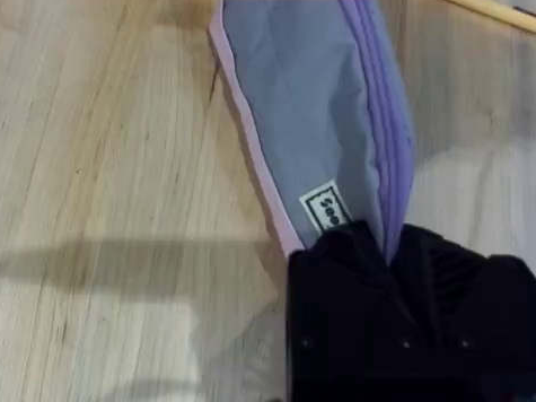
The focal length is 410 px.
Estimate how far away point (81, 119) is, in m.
0.251
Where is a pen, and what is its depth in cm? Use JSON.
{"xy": [517, 17], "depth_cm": 33.6}
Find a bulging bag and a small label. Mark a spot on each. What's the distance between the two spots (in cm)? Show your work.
Bulging bag: pixel (304, 50), depth ~ 19.2 cm
Small label: pixel (322, 202), depth ~ 19.6 cm
Offset in the image plane ~ 7.2 cm
Depth offset = 19.6 - 19.2 = 0.4 cm
Distance = sqrt(offset in the image plane**2 + depth offset**2) = sqrt(7.2**2 + 0.4**2) = 7.2 cm
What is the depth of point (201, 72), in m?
0.274
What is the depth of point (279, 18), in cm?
19.7
